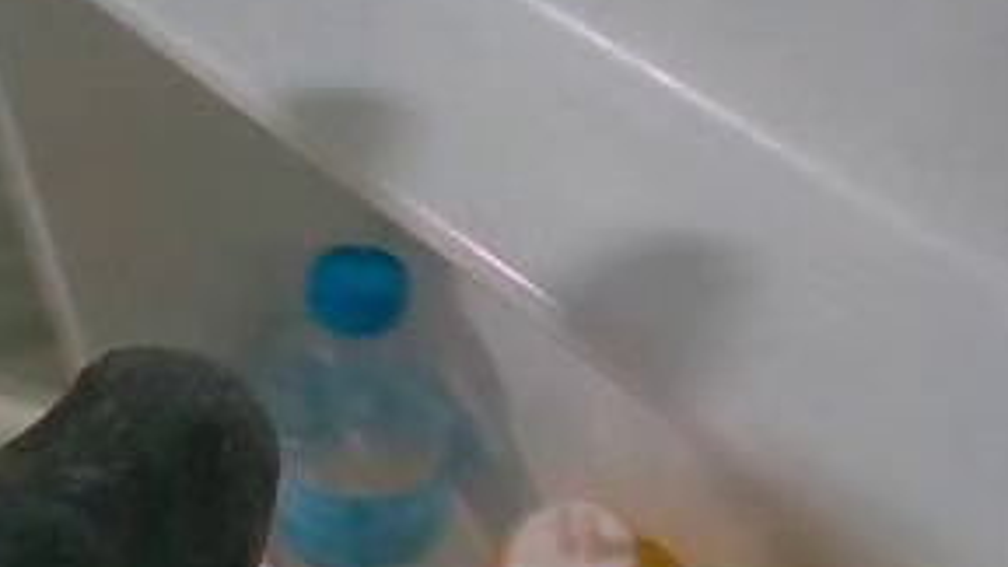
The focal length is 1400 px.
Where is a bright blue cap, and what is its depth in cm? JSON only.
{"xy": [355, 292], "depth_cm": 40.2}
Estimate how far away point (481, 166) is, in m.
0.30
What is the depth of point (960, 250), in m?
0.27
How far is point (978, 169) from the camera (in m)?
0.25
